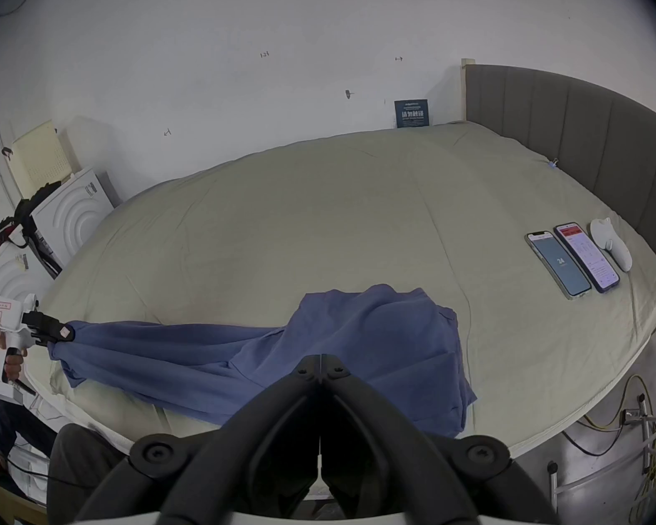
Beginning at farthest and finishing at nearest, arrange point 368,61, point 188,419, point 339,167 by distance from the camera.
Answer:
1. point 368,61
2. point 339,167
3. point 188,419

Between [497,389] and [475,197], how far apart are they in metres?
0.383

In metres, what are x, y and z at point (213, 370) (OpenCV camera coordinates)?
(-0.135, 0.130, 0.241)

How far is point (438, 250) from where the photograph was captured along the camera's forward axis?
345 mm

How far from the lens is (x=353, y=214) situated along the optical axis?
449mm

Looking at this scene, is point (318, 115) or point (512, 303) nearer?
point (512, 303)

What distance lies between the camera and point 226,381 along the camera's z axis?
22.8 cm

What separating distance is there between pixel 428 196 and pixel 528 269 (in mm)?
252

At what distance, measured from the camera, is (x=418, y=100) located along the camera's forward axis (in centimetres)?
93.1

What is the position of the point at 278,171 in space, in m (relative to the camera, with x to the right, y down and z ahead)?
(-0.159, -0.294, 0.713)

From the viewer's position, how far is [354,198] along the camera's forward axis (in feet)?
1.613

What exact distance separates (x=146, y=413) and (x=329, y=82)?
1.266 meters

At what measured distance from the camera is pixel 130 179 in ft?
3.649

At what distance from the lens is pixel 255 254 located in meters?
0.410

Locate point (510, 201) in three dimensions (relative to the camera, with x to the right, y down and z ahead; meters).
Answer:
(0.386, -0.124, 0.391)

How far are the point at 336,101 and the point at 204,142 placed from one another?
2.348 ft

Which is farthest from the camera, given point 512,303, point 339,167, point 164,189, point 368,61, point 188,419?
point 164,189

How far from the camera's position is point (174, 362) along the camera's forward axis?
24.8 cm

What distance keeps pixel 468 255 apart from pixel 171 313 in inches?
19.36

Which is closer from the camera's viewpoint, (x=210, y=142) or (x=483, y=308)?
(x=483, y=308)

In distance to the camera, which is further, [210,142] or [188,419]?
[210,142]

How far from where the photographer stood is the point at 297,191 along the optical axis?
1.869ft

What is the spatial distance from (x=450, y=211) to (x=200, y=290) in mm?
477
